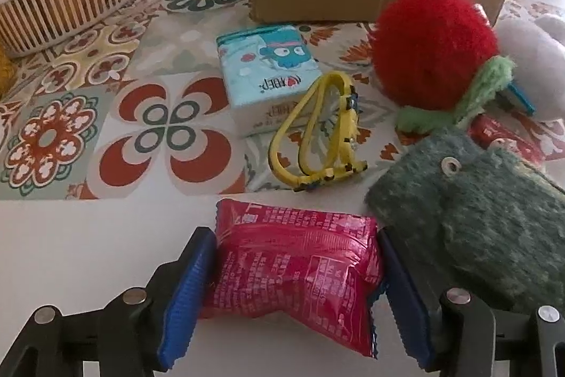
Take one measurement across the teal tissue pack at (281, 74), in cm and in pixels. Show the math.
Actual span ~ 5.1 cm
Edge pixels: (225, 88), (318, 65)
Span in pixels = sqrt((318 - 225)**2 + (88 - 65)**2) = 96 px
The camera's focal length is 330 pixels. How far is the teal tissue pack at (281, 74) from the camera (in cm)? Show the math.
Distance = focal length * actual span / span in pixels = 330 * 5.1 / 96 = 17.5 cm
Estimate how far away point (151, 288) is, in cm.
7.5
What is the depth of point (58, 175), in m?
0.156
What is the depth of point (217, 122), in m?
0.183
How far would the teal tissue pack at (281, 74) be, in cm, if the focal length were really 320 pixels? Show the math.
Distance = focal length * actual span / span in pixels = 320 * 5.1 / 96 = 17.0 cm
